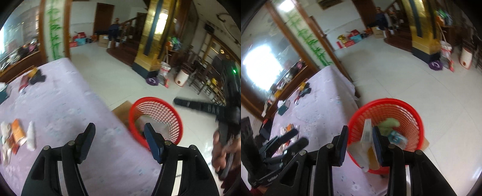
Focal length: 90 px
Prompt: What's the depth of the green crumpled wrapper located at column 389, row 123 in this frame?
Response: 12.0 inches.

Prompt: Give me the depth of the blue-white packet located at column 397, row 137.
Response: 11.7 inches.

Prompt: Please identify which of the lilac-clothed table located at column 325, row 105 and the spot at column 350, row 134 is nearest the camera.
Response: The spot at column 350, row 134.

Prompt: So how far away from us is the spot at column 311, row 157 in this picture?
Response: 2.5 inches.

